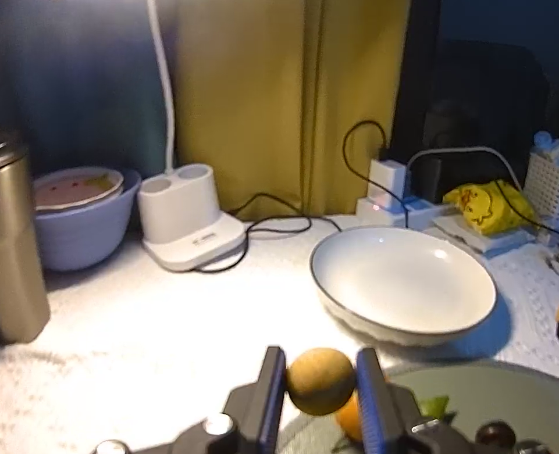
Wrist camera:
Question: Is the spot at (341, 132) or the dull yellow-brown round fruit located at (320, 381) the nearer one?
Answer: dull yellow-brown round fruit located at (320, 381)

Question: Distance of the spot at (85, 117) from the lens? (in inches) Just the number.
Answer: 15.0

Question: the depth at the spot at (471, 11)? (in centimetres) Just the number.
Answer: 46.1

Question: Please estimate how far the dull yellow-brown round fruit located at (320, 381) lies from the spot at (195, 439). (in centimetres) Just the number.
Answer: 4.7

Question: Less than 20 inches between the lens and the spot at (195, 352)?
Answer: yes

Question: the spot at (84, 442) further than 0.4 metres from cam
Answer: no

